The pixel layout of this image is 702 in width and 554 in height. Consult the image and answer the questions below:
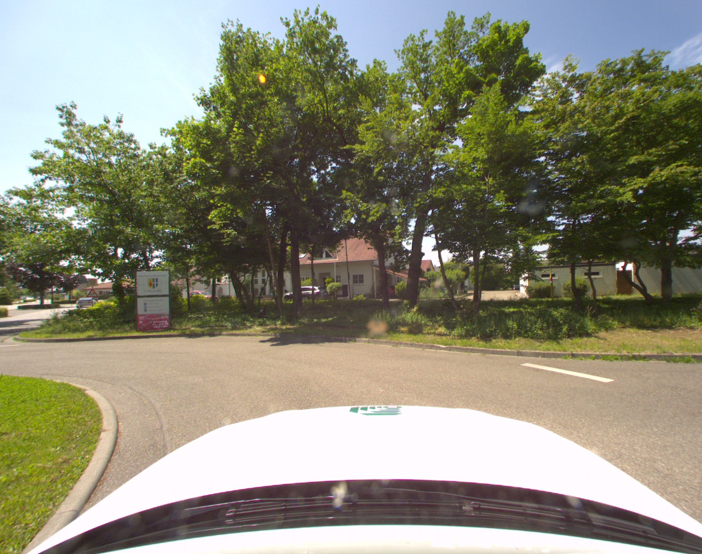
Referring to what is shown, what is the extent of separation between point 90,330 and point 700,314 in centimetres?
2171

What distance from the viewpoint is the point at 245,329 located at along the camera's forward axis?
13.1m

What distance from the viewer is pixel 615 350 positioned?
20.3 feet

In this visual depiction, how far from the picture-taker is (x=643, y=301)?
40.2 ft

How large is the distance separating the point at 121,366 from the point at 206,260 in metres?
11.5

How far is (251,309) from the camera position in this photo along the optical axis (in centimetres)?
1947

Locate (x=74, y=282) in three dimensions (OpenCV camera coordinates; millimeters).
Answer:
(-55023, 1289, 68170)

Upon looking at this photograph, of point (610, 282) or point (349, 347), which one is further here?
point (610, 282)

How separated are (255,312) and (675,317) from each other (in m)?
17.7

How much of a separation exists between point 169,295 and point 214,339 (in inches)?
184

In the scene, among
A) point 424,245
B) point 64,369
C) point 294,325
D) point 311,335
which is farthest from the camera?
point 424,245

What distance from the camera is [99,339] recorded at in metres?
12.8

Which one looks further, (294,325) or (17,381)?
(294,325)

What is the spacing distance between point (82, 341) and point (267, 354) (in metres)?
9.39

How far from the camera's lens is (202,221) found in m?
17.1

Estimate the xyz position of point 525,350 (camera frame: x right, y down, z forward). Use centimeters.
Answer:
(382, 158, 675)

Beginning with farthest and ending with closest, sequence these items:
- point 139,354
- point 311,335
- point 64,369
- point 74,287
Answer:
point 74,287 → point 311,335 → point 139,354 → point 64,369

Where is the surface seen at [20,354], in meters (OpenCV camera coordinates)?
(-9.38, 2.21, 9.77)

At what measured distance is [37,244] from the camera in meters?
15.8

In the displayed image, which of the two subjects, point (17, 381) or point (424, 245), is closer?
point (17, 381)

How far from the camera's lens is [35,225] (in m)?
22.5

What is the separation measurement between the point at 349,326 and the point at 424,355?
5602mm

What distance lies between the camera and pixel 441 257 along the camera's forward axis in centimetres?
1064
